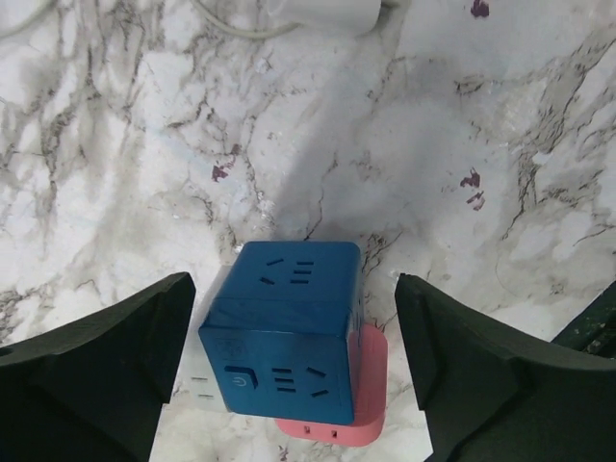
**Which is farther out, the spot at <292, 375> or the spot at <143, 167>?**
spot at <143, 167>

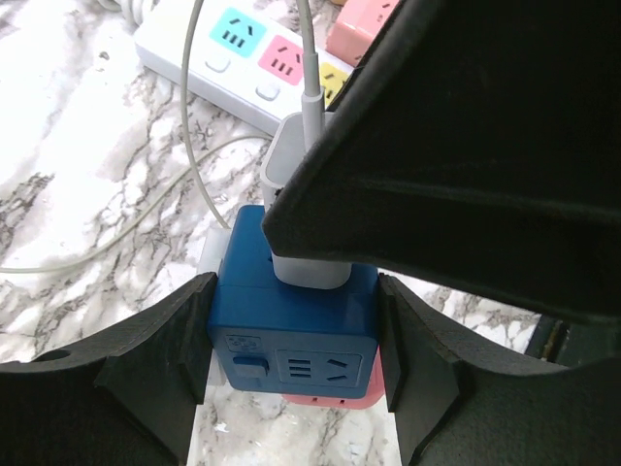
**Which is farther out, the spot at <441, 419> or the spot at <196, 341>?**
spot at <196, 341>

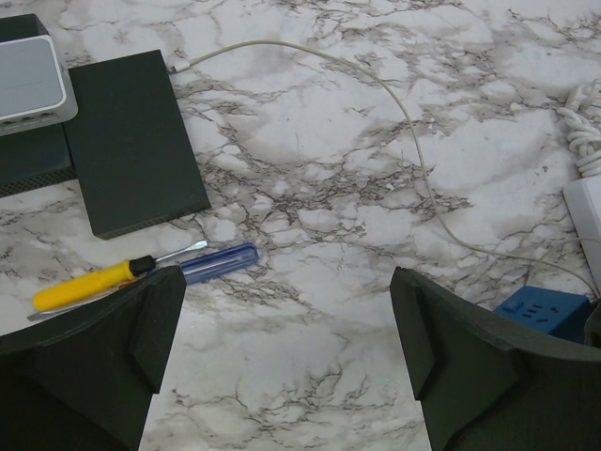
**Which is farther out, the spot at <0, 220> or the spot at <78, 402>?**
spot at <0, 220>

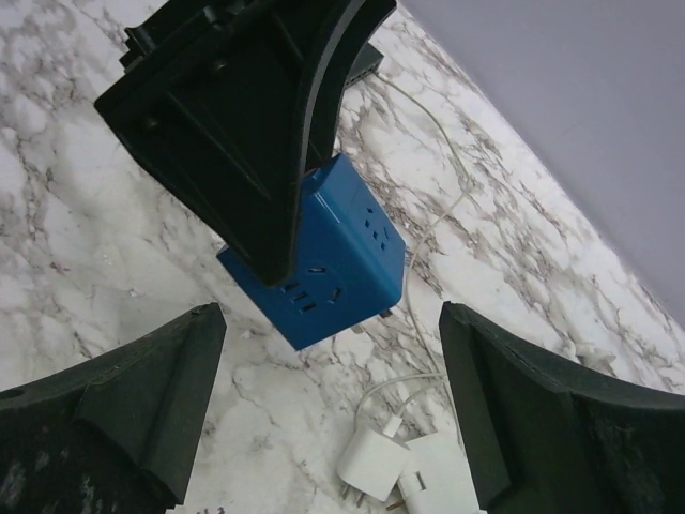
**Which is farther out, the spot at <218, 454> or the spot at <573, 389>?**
spot at <218, 454>

